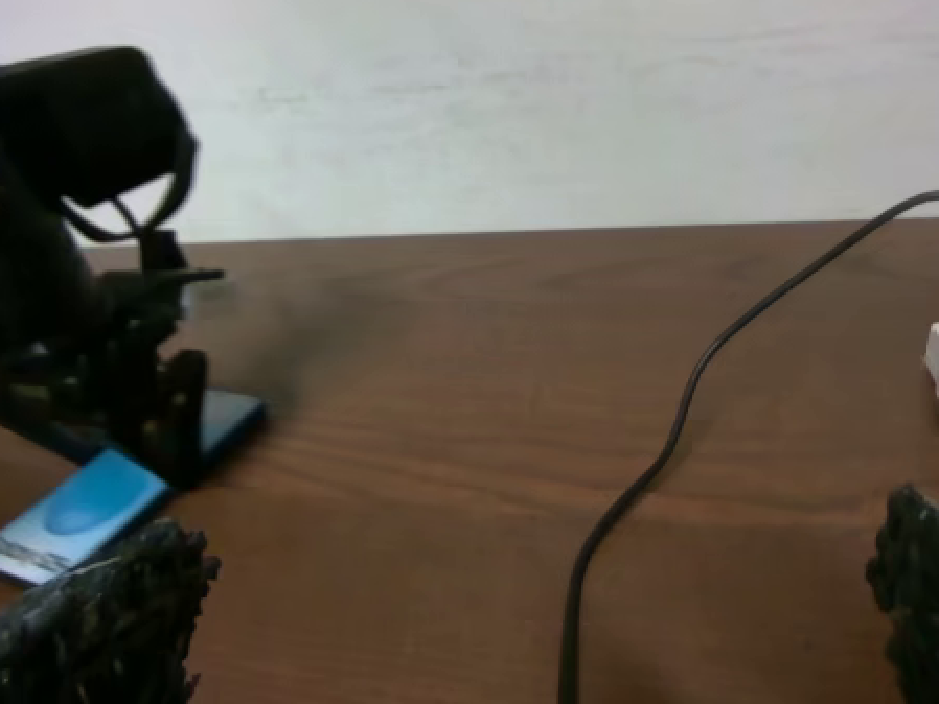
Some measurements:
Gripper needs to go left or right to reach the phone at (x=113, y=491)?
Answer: left
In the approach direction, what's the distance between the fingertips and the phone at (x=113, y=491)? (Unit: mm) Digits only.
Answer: 225
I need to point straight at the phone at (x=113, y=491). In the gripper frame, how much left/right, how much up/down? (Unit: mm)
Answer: 224 to the left, 166 down
